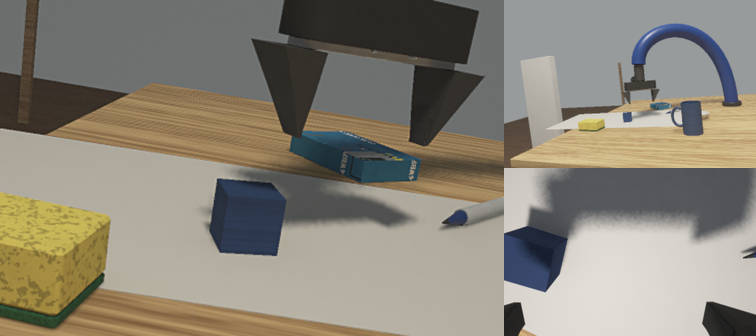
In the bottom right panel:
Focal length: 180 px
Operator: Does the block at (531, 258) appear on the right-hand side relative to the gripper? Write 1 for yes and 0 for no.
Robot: 0
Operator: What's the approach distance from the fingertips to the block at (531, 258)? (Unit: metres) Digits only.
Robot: 0.041
